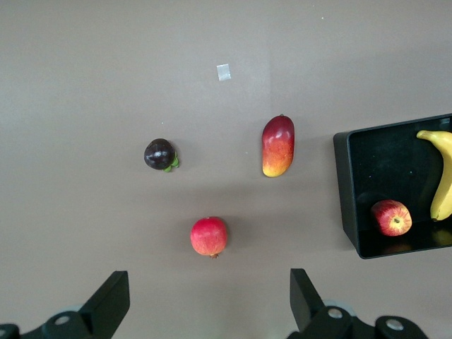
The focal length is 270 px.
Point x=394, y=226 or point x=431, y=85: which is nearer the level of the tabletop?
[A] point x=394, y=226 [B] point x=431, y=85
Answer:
[B]
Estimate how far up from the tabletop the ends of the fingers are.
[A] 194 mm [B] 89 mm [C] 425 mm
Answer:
[C]
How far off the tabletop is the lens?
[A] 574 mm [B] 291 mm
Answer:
[A]
